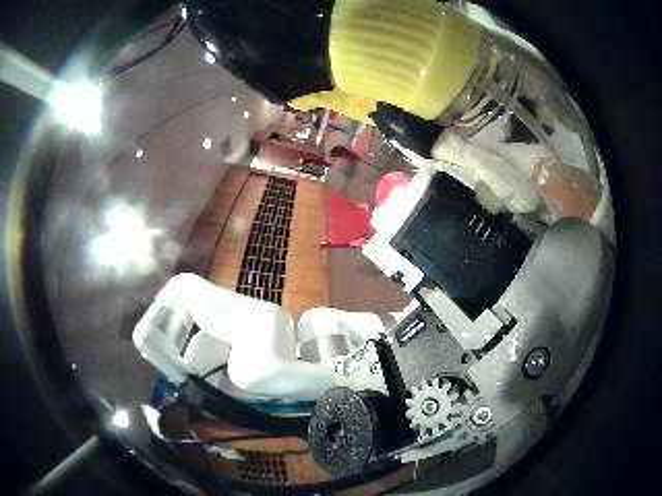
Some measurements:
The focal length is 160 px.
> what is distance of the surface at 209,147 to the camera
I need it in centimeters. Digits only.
247.7
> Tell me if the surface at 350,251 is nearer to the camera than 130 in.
Yep.
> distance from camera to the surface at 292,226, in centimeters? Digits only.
347.1
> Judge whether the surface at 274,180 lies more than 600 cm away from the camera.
Nope.
